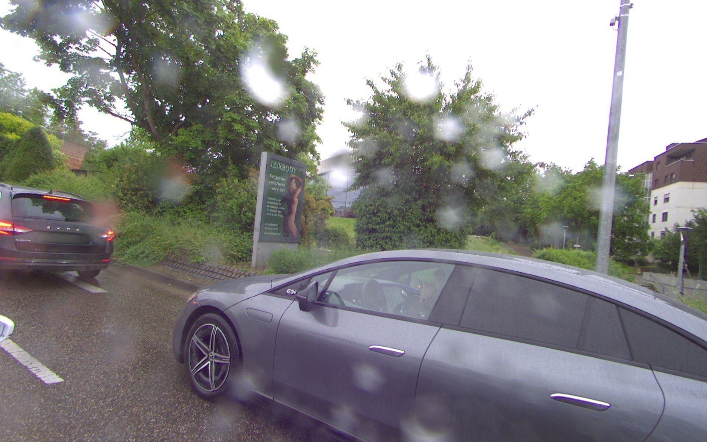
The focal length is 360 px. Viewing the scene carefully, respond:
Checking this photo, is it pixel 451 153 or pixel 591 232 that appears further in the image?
pixel 591 232

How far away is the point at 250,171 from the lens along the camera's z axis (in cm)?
1086

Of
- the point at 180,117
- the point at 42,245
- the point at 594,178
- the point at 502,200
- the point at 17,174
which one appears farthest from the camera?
the point at 594,178

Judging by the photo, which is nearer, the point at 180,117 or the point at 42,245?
the point at 42,245

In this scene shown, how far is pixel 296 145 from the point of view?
47.7ft

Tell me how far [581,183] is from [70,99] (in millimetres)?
42726

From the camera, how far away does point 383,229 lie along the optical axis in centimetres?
744

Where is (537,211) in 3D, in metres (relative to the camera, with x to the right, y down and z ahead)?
(24.71, -2.47, 49.10)

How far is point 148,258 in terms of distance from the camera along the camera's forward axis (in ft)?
28.9

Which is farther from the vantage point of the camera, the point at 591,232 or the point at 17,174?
the point at 591,232

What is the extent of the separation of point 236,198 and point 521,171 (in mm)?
7118

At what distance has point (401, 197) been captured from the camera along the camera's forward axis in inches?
294

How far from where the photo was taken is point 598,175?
37.2m

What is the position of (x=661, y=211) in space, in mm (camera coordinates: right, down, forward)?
(47018, -2869, 55819)

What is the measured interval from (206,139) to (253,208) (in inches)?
107

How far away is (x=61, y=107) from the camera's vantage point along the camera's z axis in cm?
1350

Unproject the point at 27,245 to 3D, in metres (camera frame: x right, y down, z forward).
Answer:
(-4.77, 0.20, 5.29)

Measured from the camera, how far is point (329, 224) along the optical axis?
11.0 metres

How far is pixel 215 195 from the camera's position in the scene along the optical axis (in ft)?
36.1

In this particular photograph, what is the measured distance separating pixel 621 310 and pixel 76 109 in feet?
56.9

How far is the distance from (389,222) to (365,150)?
173 centimetres

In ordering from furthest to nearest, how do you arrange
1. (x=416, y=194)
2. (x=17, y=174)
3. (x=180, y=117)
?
(x=17, y=174) > (x=180, y=117) > (x=416, y=194)

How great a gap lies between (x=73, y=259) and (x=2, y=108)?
4979 cm
